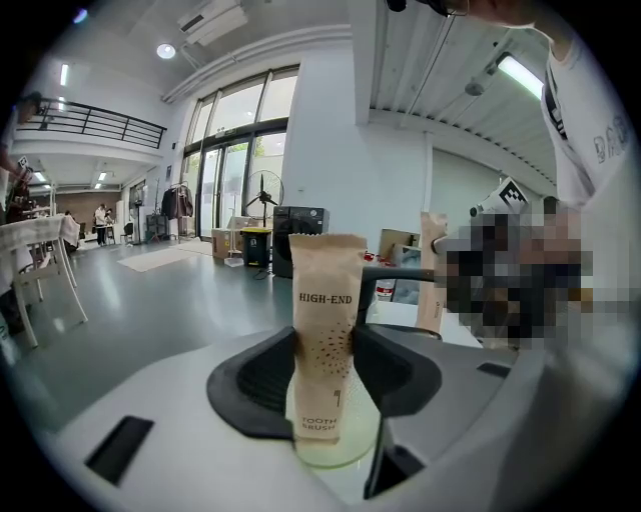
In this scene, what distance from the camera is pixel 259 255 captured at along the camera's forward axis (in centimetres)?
196.6

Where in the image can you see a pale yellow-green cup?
[342,448]

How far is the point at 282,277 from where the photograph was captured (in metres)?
1.755

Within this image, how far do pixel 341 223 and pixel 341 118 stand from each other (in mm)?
1740

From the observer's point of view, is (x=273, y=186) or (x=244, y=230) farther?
(x=273, y=186)

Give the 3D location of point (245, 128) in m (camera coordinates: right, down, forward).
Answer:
(-1.563, -2.671, 2.411)

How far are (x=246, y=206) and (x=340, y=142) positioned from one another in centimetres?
187.1

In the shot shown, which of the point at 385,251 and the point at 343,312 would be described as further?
the point at 385,251

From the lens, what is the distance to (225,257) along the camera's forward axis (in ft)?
6.990

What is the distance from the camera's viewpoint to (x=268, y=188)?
2533 millimetres

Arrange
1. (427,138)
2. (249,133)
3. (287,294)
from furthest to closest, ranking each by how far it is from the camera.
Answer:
(249,133) → (427,138) → (287,294)

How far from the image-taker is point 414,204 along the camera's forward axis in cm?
200.2

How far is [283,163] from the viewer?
7.334 feet

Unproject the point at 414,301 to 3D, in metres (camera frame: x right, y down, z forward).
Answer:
(1.185, 0.583, 1.699)

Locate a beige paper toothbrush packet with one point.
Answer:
(326,310)

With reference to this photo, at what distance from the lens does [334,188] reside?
218.2 cm

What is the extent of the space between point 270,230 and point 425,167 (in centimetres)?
248.9

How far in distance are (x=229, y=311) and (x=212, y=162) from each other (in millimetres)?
3703

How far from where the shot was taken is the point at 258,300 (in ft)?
3.964
